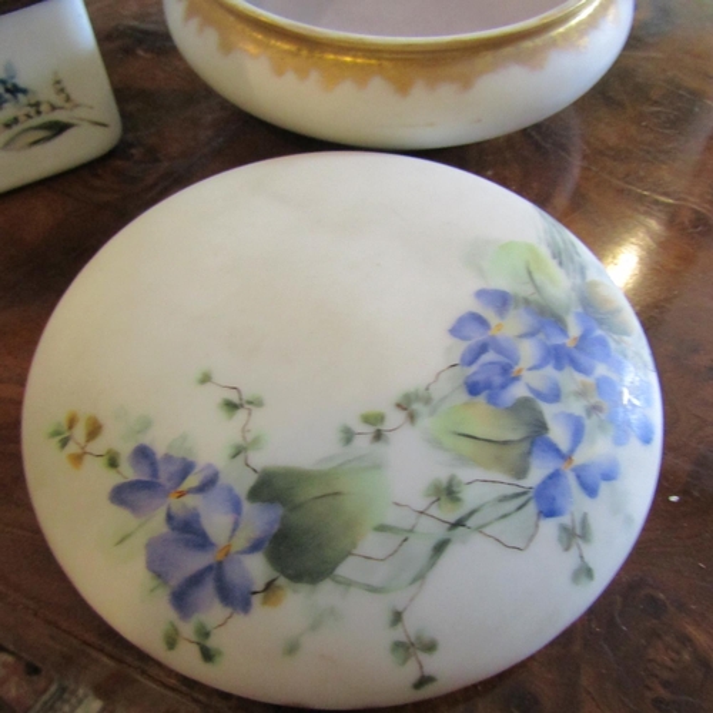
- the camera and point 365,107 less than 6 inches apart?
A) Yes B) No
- B) No
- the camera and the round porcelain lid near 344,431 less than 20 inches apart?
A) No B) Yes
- B) Yes
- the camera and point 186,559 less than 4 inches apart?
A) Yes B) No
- B) No
